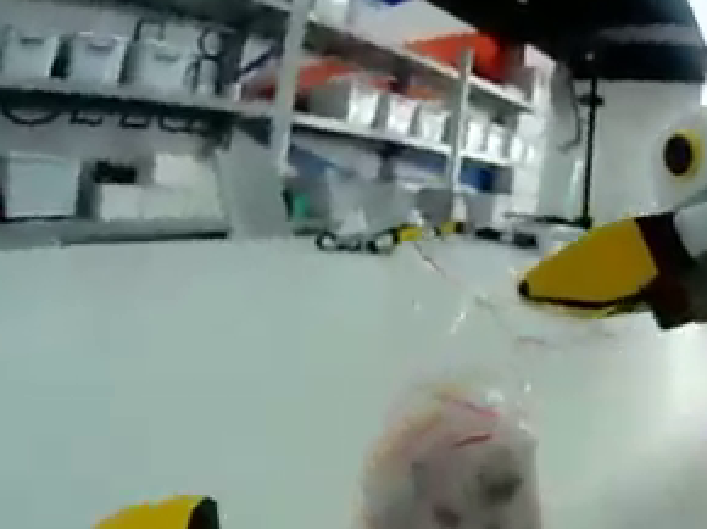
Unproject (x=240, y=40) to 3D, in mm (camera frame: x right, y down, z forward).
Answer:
(-736, -1282, 2804)

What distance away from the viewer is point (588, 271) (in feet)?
0.61

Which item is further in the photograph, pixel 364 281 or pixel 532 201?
pixel 532 201

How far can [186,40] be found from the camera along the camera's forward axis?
2.64 m

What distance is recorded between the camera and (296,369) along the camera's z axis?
383 mm

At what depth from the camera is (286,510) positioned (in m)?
0.20

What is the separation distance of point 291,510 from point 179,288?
0.49 metres

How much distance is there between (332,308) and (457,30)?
13.632 feet

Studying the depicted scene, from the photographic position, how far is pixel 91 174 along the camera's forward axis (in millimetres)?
2371

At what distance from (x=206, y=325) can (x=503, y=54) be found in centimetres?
466.8

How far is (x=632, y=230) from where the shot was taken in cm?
18.4

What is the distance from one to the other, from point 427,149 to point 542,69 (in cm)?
191.8

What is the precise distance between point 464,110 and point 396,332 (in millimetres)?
3244

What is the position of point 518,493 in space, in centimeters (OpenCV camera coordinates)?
(5.1, 7.6, 15.2)

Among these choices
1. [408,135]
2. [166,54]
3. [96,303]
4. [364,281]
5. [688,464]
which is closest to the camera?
[688,464]

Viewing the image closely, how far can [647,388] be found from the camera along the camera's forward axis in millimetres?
342

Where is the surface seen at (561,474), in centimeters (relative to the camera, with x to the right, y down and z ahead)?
(9.9, 10.6, 22.8)

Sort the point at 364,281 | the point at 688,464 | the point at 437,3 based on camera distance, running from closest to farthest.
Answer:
the point at 688,464 → the point at 364,281 → the point at 437,3

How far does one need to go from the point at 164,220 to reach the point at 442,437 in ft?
7.53

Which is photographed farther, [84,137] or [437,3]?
[437,3]

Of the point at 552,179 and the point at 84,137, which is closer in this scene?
the point at 84,137

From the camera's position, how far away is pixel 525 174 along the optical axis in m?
4.54

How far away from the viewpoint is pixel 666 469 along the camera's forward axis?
220 millimetres
